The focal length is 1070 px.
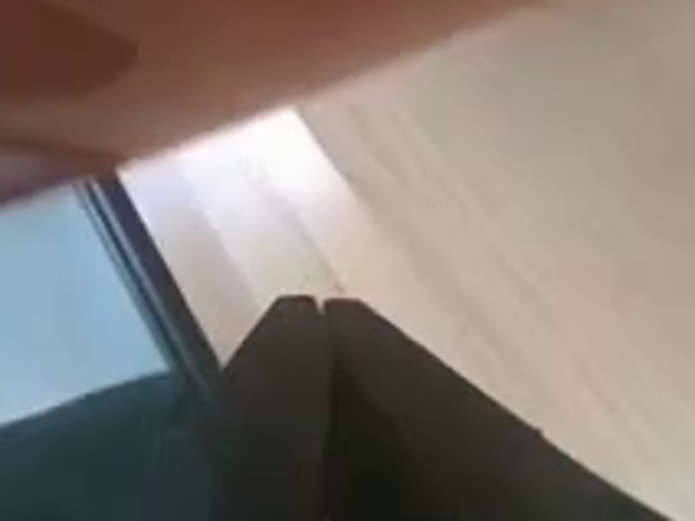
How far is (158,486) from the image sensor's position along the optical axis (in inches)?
2.60

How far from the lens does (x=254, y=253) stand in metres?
0.324

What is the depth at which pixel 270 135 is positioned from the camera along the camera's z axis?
0.296 metres

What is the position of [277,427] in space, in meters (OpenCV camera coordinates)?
(-0.005, 0.011, 0.075)

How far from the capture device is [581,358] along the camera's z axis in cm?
20.2

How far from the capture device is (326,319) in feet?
0.315

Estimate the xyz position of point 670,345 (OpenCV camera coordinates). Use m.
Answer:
(0.053, 0.014, 0.184)

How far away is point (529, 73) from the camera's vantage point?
0.624ft

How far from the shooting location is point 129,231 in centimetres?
41.9

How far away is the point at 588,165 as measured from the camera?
0.608 feet

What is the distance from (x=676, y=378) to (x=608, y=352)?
1.5 cm

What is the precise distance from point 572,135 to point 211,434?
0.416 feet

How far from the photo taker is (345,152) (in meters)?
0.258

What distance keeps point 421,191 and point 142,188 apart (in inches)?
7.56

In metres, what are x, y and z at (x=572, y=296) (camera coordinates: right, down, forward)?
(0.040, 0.006, 0.199)
